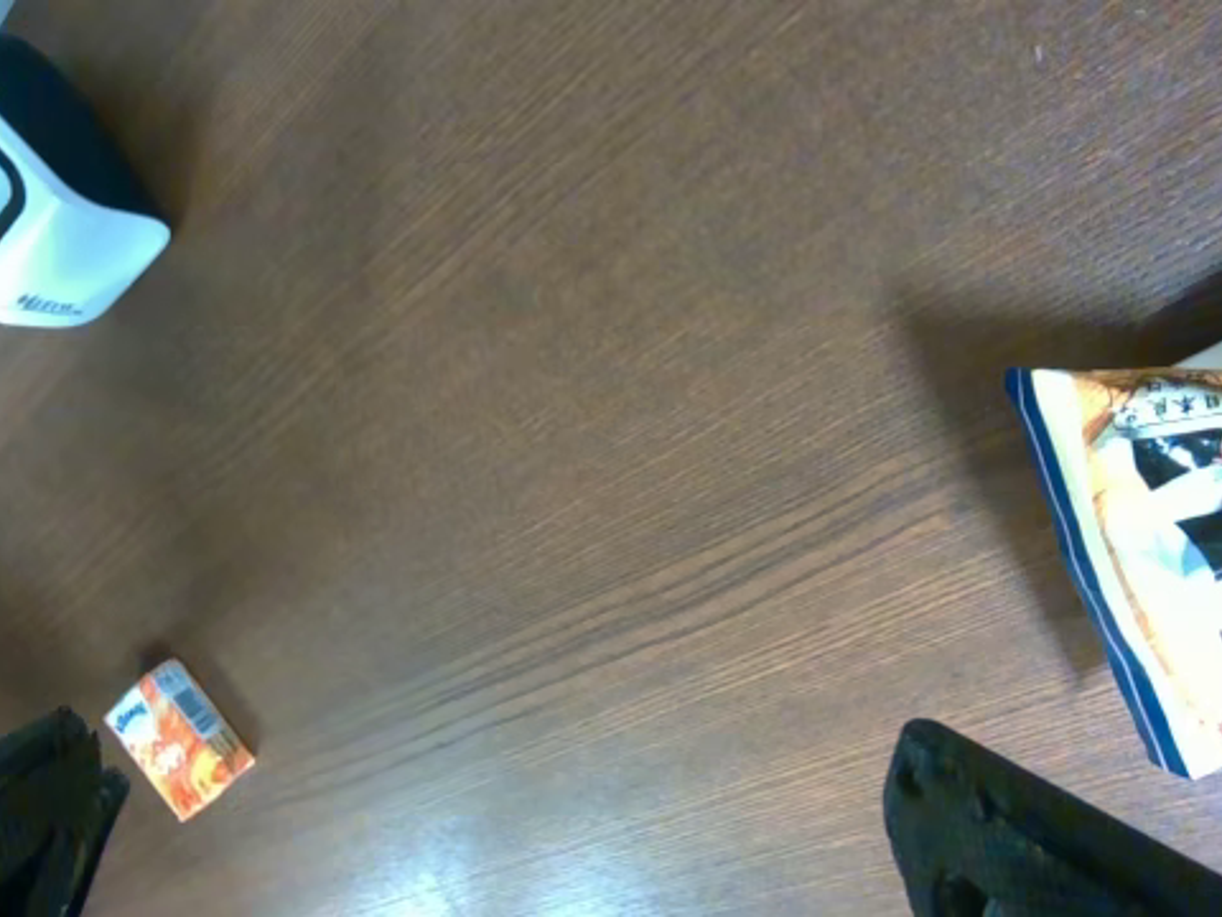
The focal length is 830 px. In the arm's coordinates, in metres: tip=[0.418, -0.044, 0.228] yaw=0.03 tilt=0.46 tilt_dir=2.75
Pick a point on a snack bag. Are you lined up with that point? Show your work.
Snack bag: at (1172, 447)
Where the gripper would land: (756, 412)
Gap right in the picture ≈ 0.110 m
Gap up in the picture ≈ 0.009 m (measured parallel to the ground, though from here the point appears below the landing spot)
Picture right, in the arm's axes = (cos(yaw), sin(yaw)) = (cos(0.03), sin(0.03)) = (1.000, 0.030)
Picture up, in the arm's axes = (-sin(yaw), cos(yaw)) = (-0.030, 1.000)
Move = gap right × picture right + gap up × picture up = 0.110 × (1.000, 0.030) + 0.009 × (-0.030, 1.000) = (0.110, 0.012) m
New position = tip + move = (0.418, -0.044) + (0.110, 0.012) = (0.528, -0.032) m
Distance to move = √(0.110² + 0.012²) = 0.111 m
Lined up (within 0.02 m)? 0.111 ≥ 0.02, so no
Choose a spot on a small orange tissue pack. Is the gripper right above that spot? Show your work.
Small orange tissue pack: at (166, 722)
Where the gripper would land: (756, 412)
Gap right in the picture ≈ -0.294 m
Gap up in the picture ≈ -0.194 m
Picture right, in the arm's axes = (cos(yaw), sin(yaw)) = (cos(0.03), sin(0.03)) = (1.000, 0.030)
Picture up, in the arm's axes = (-sin(yaw), cos(yaw)) = (-0.030, 1.000)
Move = gap right × picture right + gap up × picture up = -0.294 × (1.000, 0.030) + (-0.194) × (-0.030, 1.000) = (-0.288, -0.203) m
New position = tip + move = (0.418, -0.044) + (-0.288, -0.203) = (0.130, -0.247) m
Distance to move = √((-0.288)² + (-0.203)²) = 0.352 m
Lined up (within 0.02 m)? 0.352 ≥ 0.02, so no
